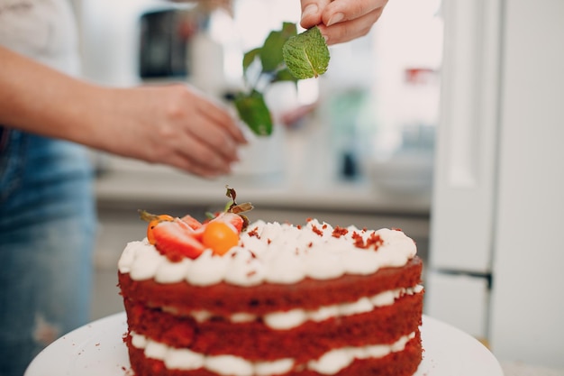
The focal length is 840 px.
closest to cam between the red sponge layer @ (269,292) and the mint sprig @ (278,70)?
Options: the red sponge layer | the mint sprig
the red sponge layer
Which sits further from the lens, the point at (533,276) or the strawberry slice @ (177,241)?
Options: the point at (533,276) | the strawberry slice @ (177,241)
the point at (533,276)
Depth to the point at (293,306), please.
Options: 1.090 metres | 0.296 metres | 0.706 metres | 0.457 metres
0.457 metres
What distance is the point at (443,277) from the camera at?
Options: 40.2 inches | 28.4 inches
28.4 inches
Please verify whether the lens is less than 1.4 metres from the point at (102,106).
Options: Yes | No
Yes
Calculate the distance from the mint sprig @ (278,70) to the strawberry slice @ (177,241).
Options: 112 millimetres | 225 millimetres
225 millimetres
